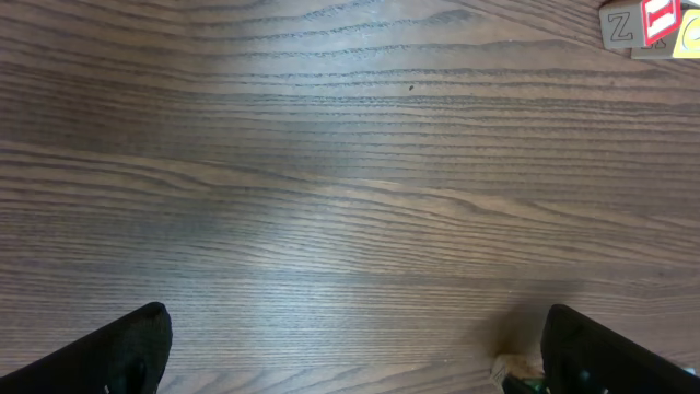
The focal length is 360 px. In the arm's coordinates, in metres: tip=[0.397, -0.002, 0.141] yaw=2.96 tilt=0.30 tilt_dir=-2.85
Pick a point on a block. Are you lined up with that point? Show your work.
Block: at (638, 21)
Going straight down, the gripper lands at: (289, 178)
Gap right in the picture ~ 0.225 m
Gap up in the picture ~ 0.101 m
Picture right, in the arm's axes = (cos(yaw), sin(yaw)) = (cos(2.96), sin(2.96)) = (-0.984, 0.181)
Picture up, in the arm's axes = (-sin(yaw), cos(yaw)) = (-0.181, -0.984)
Move = gap right * picture right + gap up * picture up = 0.225 * (-0.984, 0.181) + 0.101 * (-0.181, -0.984) = (-0.240, -0.059) m
Target = tip + move = (0.397, -0.002) + (-0.240, -0.059) = (0.157, -0.061) m
Length of the move = sqrt((-0.240)**2 + (-0.059)**2) = 0.247 m
Lined up (within 0.02 m)? 0.247 >= 0.02, so no
